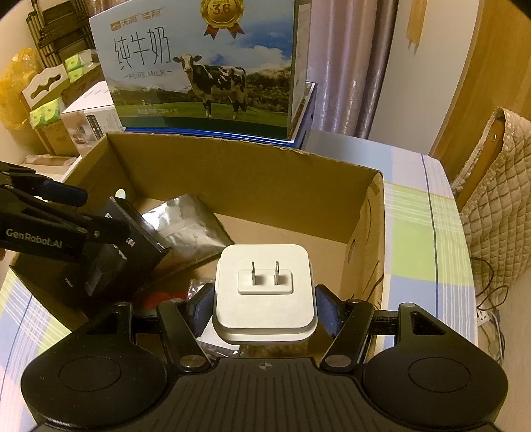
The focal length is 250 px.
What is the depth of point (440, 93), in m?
0.357
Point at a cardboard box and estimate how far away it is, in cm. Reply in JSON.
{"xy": [236, 77], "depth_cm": 22.6}
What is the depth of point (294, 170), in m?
0.229
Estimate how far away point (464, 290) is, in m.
0.253
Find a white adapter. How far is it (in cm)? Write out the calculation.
Position in the image: (264, 303)
Edges: (215, 294), (314, 294)
Size in the image = 314 - 215 = 99 px
True size ~ 4.9 cm
Distance from the camera = focal length * true size / size in the image = 250 * 4.9 / 99 = 12.4 cm
